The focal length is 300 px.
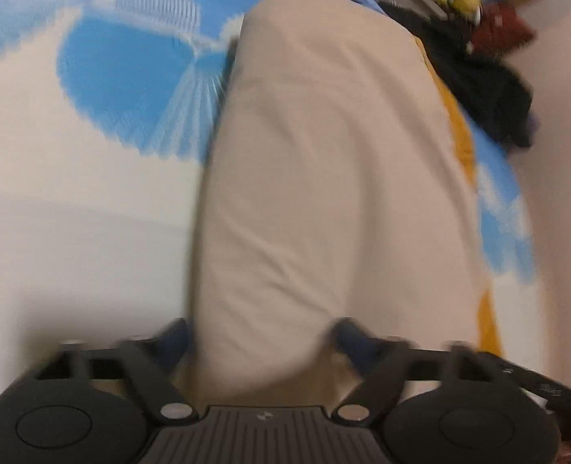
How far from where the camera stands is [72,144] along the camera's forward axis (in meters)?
0.170

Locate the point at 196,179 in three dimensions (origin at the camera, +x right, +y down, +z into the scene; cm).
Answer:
(-6.6, -4.0, 21.7)

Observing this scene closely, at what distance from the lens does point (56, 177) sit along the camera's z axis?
15.8 centimetres

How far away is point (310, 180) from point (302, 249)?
38mm

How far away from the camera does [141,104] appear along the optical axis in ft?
0.694

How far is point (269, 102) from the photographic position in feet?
0.558

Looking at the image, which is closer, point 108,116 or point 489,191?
point 108,116

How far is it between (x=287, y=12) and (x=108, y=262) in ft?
0.773

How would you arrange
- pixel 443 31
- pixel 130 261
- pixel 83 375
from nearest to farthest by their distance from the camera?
pixel 83 375
pixel 130 261
pixel 443 31

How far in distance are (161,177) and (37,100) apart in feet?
0.432

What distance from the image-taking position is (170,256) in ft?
0.612

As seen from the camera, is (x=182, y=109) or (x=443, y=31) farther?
(x=443, y=31)

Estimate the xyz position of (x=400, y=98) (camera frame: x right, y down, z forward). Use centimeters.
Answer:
(9.7, -11.3, 22.5)

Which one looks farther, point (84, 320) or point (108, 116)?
point (108, 116)

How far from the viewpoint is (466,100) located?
780 millimetres

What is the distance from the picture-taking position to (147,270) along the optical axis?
17.5 centimetres

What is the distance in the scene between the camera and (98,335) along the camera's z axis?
0.145 meters

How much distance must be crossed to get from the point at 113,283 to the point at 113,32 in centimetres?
25.0

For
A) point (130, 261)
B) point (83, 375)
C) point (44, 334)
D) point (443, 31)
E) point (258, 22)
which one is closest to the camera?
point (83, 375)

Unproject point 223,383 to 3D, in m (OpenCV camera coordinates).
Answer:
(-0.029, 0.071, 0.126)

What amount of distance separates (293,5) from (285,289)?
9.26 inches

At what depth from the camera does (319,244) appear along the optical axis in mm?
151

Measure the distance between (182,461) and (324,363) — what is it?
104 millimetres
